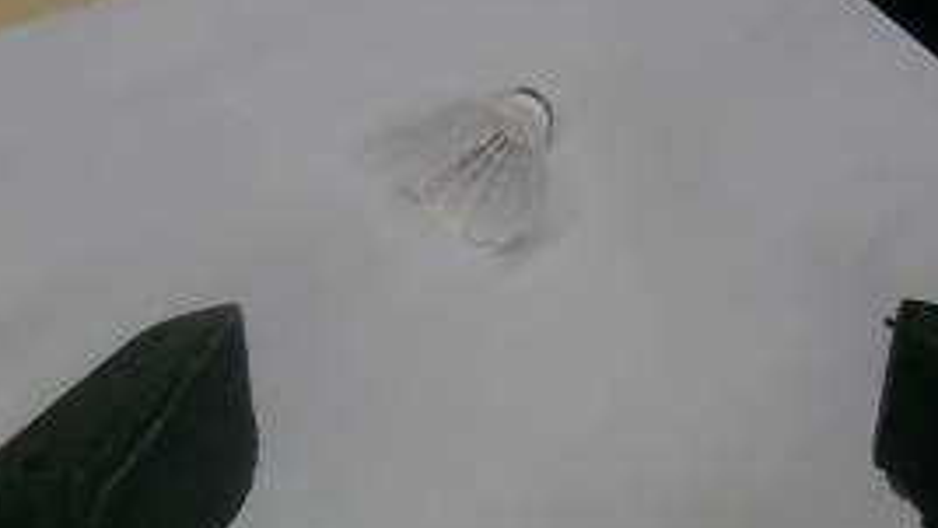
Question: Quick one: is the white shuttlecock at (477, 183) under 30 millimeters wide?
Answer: no

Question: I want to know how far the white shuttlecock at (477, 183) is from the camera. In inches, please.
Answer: roughly 13.5 inches

